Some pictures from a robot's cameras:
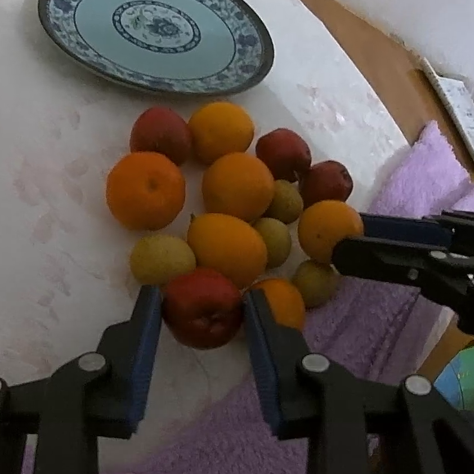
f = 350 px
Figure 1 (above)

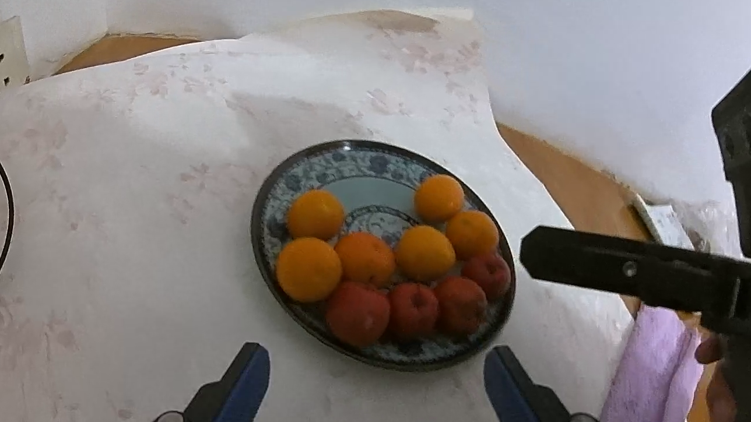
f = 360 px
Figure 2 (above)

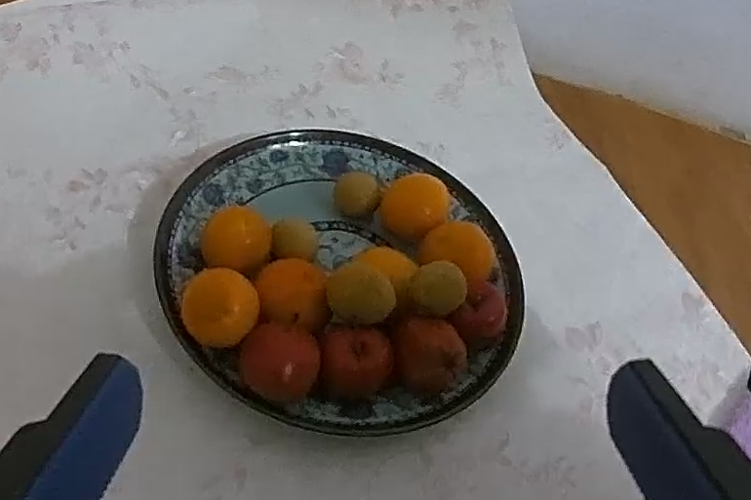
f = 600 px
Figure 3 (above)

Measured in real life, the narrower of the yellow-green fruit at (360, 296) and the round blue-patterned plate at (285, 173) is the yellow-green fruit.
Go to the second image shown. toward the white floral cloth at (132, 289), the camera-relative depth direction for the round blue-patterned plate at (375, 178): closer
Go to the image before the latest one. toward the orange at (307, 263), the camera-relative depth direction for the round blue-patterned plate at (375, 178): closer
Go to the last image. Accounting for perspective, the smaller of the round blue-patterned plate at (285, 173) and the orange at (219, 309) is the orange.
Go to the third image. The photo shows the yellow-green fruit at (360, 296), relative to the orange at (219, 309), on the right.
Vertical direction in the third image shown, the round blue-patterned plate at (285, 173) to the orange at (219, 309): down.
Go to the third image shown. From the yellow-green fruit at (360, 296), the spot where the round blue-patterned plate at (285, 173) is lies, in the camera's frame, 1.7 inches left, 2.0 inches up and 3.4 inches forward.
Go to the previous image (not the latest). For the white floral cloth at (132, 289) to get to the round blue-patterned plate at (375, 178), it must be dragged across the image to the right.
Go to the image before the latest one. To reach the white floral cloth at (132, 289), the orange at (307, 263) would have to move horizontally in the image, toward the left.
